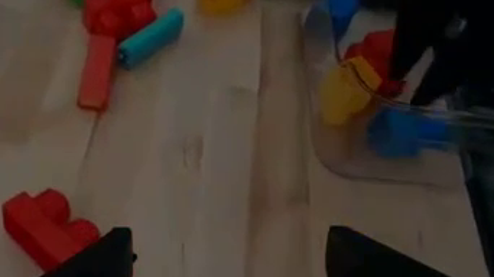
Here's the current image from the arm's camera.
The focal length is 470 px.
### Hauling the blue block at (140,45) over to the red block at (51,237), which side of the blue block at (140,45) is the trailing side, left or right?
Right.

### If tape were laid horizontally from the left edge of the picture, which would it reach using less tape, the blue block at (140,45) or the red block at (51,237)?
The red block.

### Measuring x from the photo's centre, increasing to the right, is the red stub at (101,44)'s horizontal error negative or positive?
Negative.

